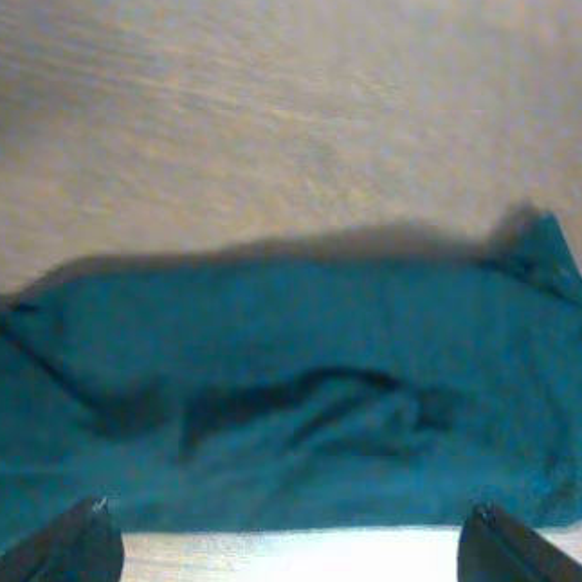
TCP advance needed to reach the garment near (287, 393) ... 7.3in.
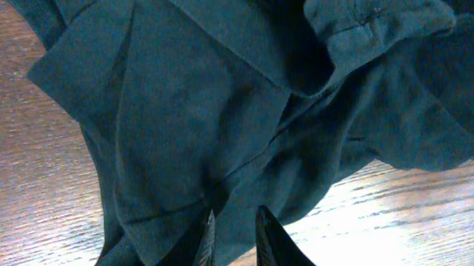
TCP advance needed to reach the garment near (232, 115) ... 1.7in.
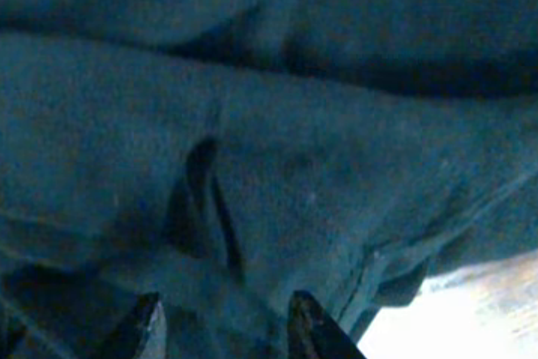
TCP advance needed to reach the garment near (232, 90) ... 1.8in.
